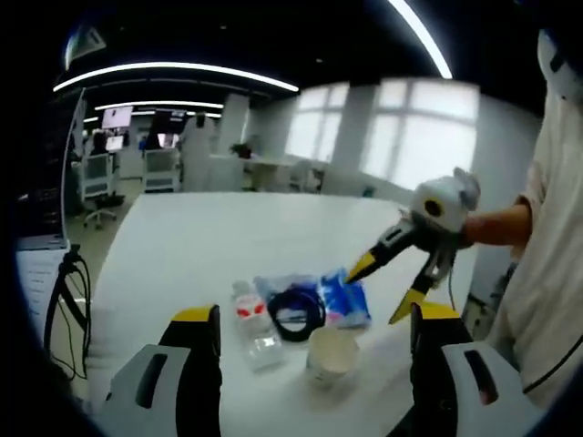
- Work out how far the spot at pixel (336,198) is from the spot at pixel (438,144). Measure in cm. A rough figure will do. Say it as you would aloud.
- One hundred seventy-nine centimetres
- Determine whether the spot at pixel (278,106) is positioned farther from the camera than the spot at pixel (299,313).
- Yep
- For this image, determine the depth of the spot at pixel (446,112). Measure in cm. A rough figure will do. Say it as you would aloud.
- One hundred eighty-one centimetres
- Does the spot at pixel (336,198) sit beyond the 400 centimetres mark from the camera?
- Nope
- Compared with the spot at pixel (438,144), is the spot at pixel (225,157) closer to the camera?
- Nope
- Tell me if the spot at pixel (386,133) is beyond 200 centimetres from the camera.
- Yep
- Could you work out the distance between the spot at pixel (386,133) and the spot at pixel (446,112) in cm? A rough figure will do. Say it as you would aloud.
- One hundred two centimetres
